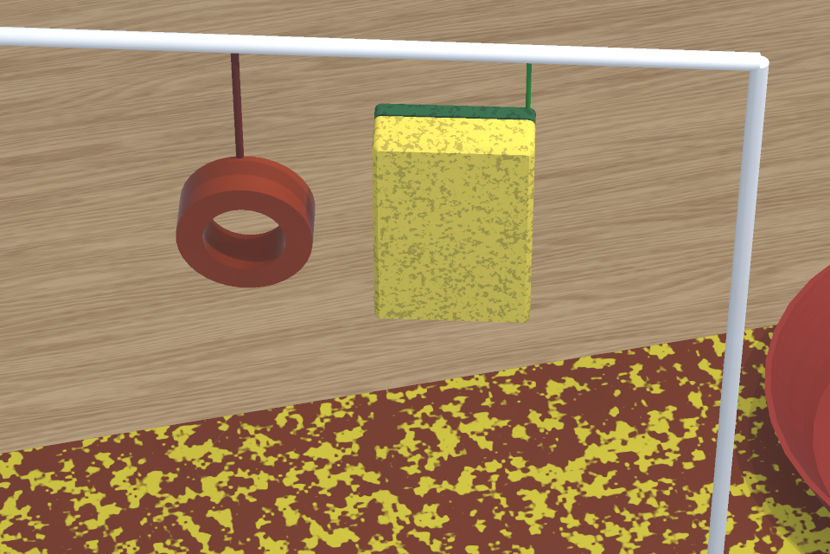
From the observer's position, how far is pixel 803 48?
3.24 m

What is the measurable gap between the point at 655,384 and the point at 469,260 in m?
0.46

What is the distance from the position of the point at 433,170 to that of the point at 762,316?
1716 mm

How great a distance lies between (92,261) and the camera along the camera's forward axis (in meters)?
3.05

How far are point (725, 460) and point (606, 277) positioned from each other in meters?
1.59

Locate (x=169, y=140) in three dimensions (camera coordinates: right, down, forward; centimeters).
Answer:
(-22.1, -12.3, 315.7)

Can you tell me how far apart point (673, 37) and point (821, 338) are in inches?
59.09

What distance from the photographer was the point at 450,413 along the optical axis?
5.812 ft

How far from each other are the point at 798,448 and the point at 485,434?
0.16 m

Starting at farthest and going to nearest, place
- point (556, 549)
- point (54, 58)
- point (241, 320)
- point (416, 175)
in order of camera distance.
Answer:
point (54, 58) > point (241, 320) > point (556, 549) > point (416, 175)

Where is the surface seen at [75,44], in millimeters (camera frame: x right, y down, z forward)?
(-126, -86, 1304)

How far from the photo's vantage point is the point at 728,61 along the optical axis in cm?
129.3

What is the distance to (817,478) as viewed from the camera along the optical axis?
1.72 metres

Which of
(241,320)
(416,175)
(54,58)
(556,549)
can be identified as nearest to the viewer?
(416,175)

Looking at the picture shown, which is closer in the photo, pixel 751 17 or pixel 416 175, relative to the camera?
pixel 416 175

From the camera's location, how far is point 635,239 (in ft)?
10.06

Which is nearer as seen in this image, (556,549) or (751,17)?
(556,549)

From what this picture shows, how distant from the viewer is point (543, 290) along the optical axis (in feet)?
9.92

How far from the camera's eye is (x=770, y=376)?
172.6 centimetres

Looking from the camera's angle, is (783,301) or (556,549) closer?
(556,549)

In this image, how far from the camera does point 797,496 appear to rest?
1732mm

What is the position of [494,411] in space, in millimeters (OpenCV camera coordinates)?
(40, 68, 1772)

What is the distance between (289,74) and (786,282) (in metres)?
0.51
